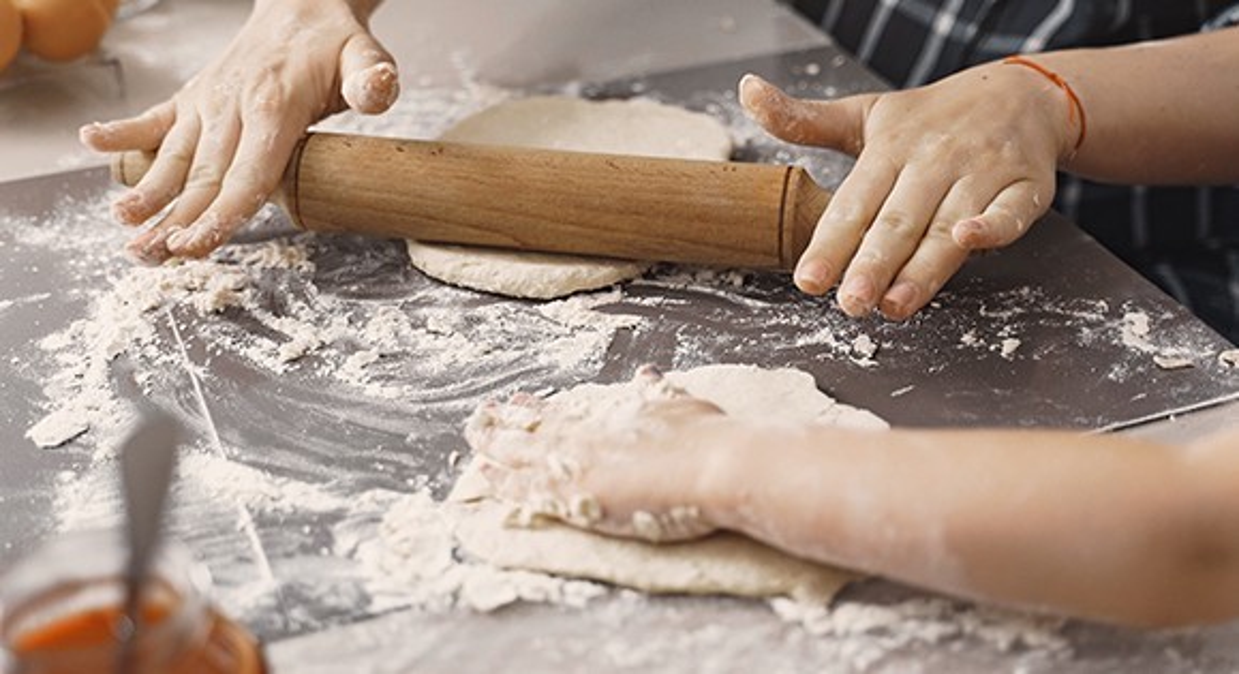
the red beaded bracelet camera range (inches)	46.2
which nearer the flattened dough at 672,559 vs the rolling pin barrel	flattened dough
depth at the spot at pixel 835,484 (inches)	36.1
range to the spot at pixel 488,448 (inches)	39.2
